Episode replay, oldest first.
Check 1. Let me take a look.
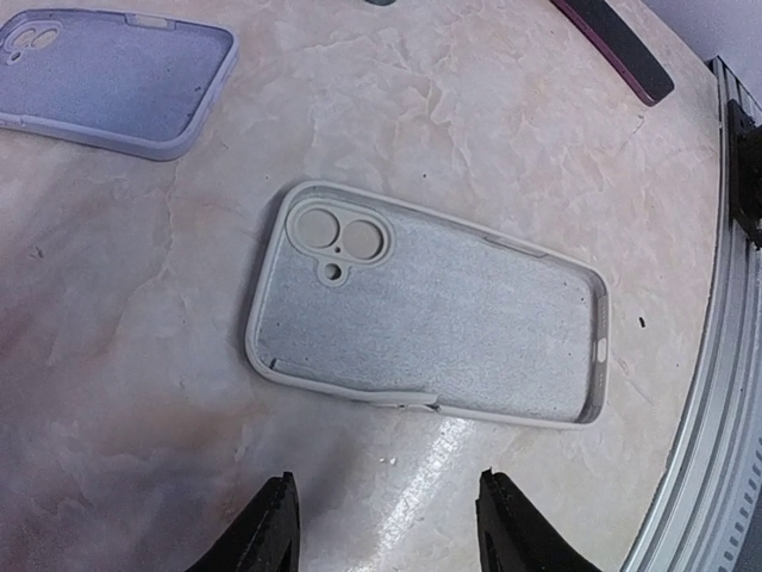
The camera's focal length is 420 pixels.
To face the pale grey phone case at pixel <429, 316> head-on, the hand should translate 1.7 centimetres to the right and 0.6 centimetres up.
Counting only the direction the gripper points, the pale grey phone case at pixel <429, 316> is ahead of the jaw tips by 7.8 centimetres.
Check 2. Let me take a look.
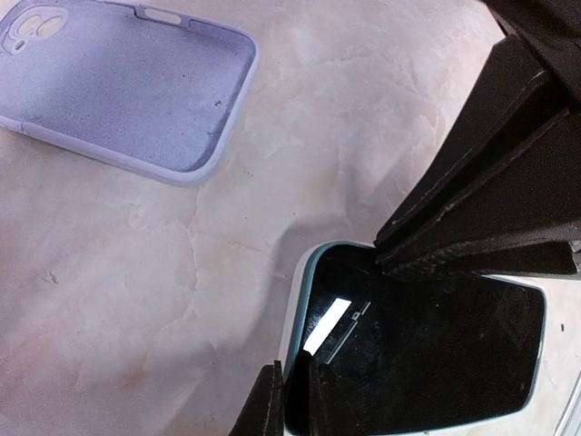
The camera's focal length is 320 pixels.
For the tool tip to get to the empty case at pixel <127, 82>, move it 6.6 centimetres to the left, 8.8 centimetres up and 5.9 centimetres forward.
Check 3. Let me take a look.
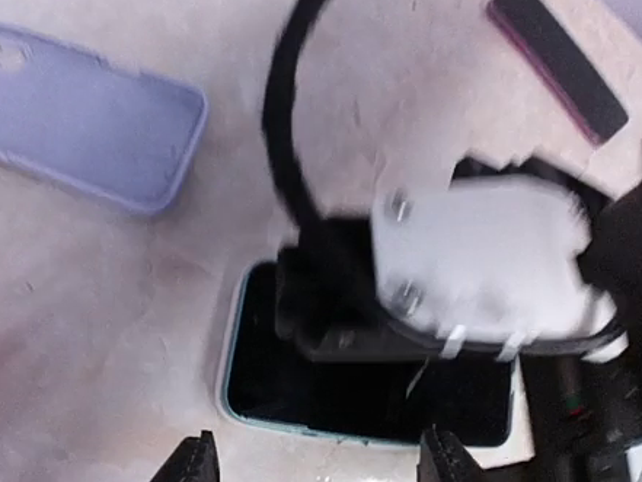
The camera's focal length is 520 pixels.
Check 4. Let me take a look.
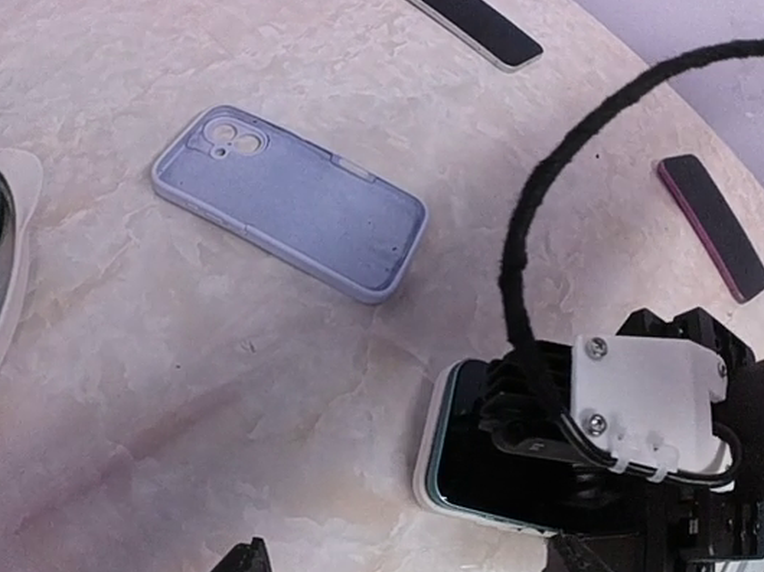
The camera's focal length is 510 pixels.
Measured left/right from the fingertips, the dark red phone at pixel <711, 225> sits 27.2 centimetres to the right.
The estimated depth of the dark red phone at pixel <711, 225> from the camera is 38.4 centimetres.
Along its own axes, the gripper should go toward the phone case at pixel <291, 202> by 6.1 centimetres to the left and 2.2 centimetres up.
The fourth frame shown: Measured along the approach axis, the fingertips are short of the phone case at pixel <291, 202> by 21.3 centimetres.
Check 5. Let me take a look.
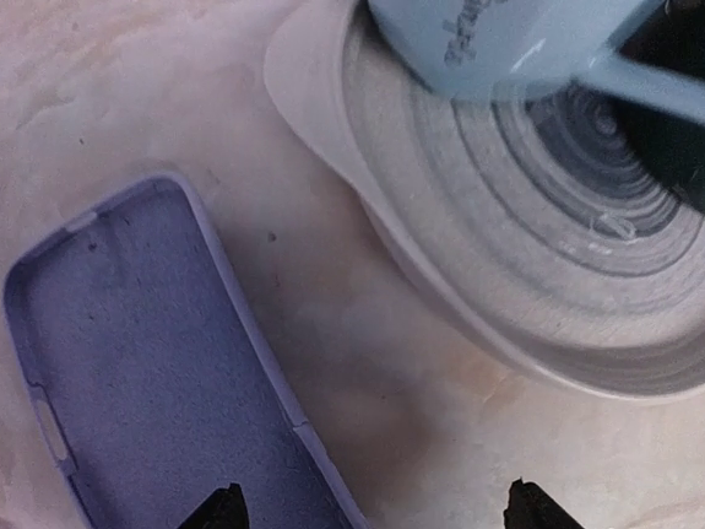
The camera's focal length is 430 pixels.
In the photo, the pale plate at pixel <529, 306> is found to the right of the gripper.
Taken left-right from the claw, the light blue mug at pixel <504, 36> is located 2.7 centimetres to the right.
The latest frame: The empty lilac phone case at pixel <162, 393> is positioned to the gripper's left.
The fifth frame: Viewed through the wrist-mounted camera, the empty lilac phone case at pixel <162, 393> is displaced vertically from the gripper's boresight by 1.1 centimetres up.
